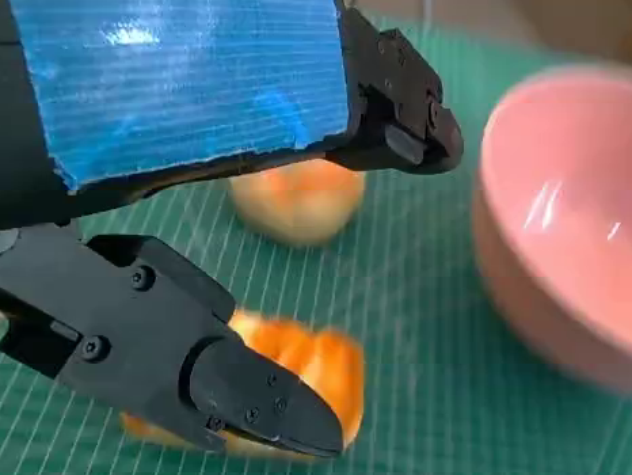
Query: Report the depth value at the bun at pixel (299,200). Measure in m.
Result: 0.293 m
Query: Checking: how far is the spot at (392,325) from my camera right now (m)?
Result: 0.290 m
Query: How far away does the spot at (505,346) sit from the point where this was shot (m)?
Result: 0.289 m
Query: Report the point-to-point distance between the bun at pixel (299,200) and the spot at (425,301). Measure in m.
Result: 0.092 m
